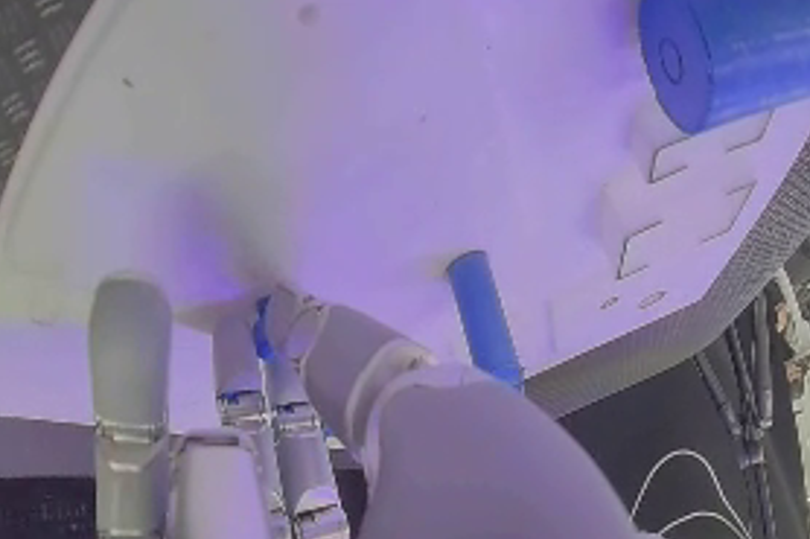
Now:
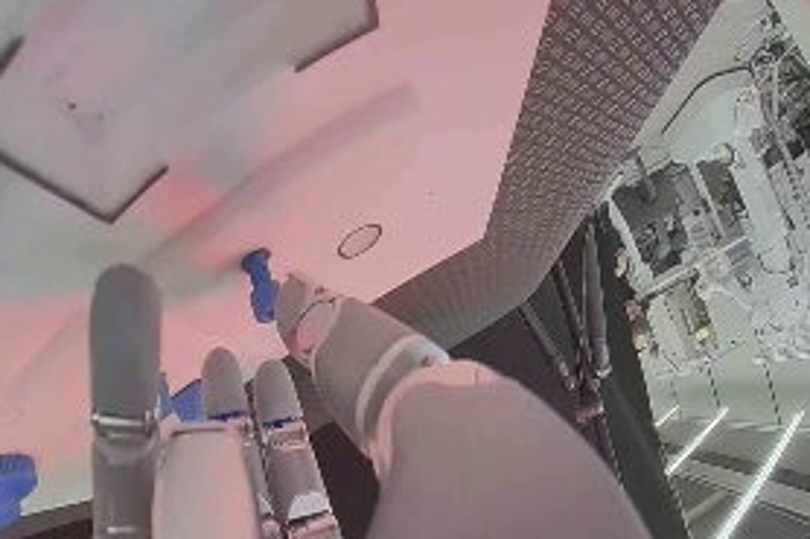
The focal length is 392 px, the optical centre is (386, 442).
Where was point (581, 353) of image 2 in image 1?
[746, 404]
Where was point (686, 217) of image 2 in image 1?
out of view
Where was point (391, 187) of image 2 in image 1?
[674, 271]
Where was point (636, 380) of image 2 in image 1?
[791, 442]
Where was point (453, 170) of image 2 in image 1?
[703, 263]
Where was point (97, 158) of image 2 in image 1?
[635, 255]
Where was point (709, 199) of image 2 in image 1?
out of view
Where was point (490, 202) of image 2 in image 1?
[711, 278]
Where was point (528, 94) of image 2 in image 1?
[749, 224]
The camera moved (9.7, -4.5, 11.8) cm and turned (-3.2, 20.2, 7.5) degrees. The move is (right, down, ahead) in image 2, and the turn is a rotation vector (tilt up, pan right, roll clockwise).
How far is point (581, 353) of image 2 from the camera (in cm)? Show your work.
In image 1: (746, 404)
Lens distortion: too large to triangulate
Estimated depth ≈ 65.0 cm
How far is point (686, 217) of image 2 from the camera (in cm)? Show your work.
In image 1: out of view, so can't triangulate
Estimated depth ≈ 236.2 cm
